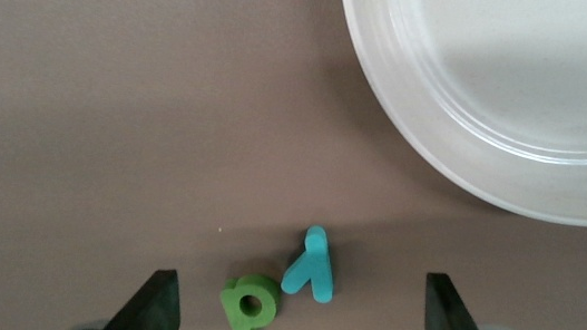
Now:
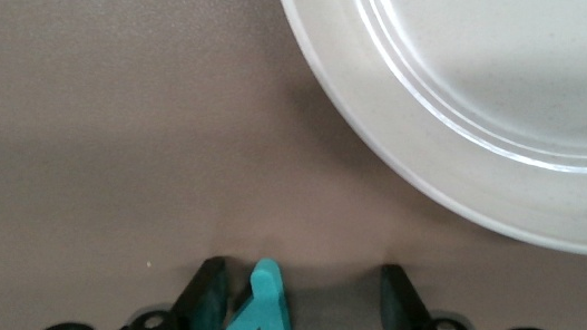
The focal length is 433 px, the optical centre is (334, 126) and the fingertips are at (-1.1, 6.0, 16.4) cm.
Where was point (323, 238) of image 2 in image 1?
[350, 204]
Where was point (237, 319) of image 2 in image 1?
[292, 272]
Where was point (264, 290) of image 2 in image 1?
[314, 248]
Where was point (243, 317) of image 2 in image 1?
[296, 270]
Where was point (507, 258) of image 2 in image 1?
[502, 226]
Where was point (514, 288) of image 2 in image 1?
[505, 249]
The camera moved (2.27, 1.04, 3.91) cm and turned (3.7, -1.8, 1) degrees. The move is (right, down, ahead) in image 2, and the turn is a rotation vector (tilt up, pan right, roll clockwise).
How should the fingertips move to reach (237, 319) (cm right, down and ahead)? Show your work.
Same point in image 1: (292, 272)
Lens distortion: small
Without the rotation = (292, 272) rotated by (-3.7, 1.8, -1) degrees = (308, 304)
Disparity in x = 308 - 237 = 71 px
Pixels from centre = 308 - 334 = -26 px
Depth = (focal length * move right - pixels from centre * move ahead) / disparity = (433 * 2.27 - (-26) * 3.91) / 71 = (982.91 - (-101.66)) / 71 = 1084.57 / 71 = 15.3 cm
Right of the camera = (x - centre x) * depth / focal length = (237 - 334) * 15.3 / 433 = -3.4 cm
Down from the camera = (y - centre y) * depth / focal length = (319 - 126) * 15.3 / 433 = 6.8 cm
Offset = (right, down, depth) - fingertips = (-3.4, 6.8, 15.3) - (-1.1, 6.0, 16.4) = (-2.3, 0.8, -1.1) cm
Between the fingers? maybe
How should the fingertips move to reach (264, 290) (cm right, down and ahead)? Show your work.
Same point in image 1: (314, 248)
Lens distortion: small
Without the rotation = (314, 248) rotated by (-3.7, 1.8, -1) degrees = (330, 279)
Disparity in x = 330 - 264 = 66 px
Pixels from centre = 330 - 334 = -4 px
Depth = (focal length * move right - pixels from centre * move ahead) / disparity = (433 * 2.27 - (-4) * 3.91) / 66 = (982.91 - (-15.64)) / 66 = 998.55 / 66 = 15.1 cm
Right of the camera = (x - centre x) * depth / focal length = (264 - 334) * 15.1 / 433 = -2.4 cm
Down from the camera = (y - centre y) * depth / focal length = (290 - 126) * 15.1 / 433 = 5.7 cm
Offset = (right, down, depth) - fingertips = (-2.4, 5.7, 15.1) - (-1.1, 6.0, 16.4) = (-1.3, -0.3, -1.3) cm
Between the fingers? yes
